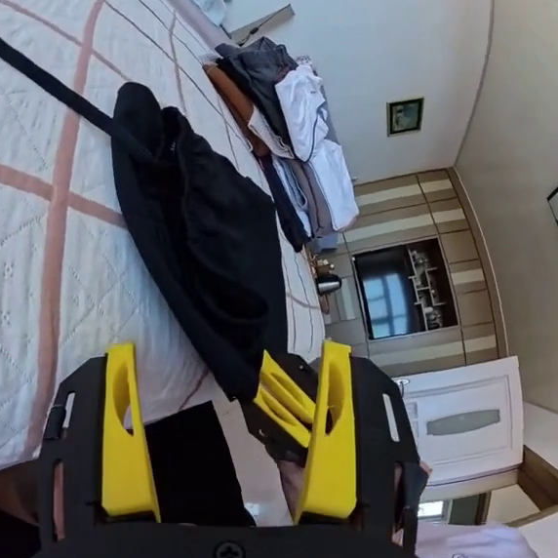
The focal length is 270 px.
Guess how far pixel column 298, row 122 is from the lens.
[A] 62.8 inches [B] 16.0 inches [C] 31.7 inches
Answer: [C] 31.7 inches
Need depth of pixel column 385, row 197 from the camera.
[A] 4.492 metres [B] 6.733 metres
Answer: [A] 4.492 metres
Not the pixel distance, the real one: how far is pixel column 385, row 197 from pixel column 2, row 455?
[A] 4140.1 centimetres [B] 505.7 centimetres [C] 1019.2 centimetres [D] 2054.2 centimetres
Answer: [B] 505.7 centimetres
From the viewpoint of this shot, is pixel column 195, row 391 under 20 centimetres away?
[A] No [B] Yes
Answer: [A] No
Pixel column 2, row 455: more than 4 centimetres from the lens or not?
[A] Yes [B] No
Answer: [A] Yes
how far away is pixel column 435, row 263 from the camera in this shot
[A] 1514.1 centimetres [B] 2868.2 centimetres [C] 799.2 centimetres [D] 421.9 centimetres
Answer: [D] 421.9 centimetres
